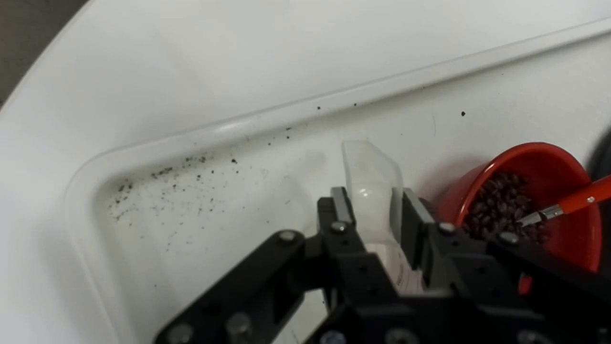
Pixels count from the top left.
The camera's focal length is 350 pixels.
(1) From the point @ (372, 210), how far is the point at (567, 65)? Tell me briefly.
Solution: ~30.4 cm
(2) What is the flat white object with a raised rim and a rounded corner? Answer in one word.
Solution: Tray
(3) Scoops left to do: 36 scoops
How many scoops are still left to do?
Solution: 36 scoops
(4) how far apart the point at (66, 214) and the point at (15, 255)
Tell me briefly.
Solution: Somewhere around 5.1 cm.
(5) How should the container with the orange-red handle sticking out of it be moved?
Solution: Keep it upright and move it slowly so that nothing spills or falls out.
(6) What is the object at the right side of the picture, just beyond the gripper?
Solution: It is a red cup with dark beans or pellets inside.
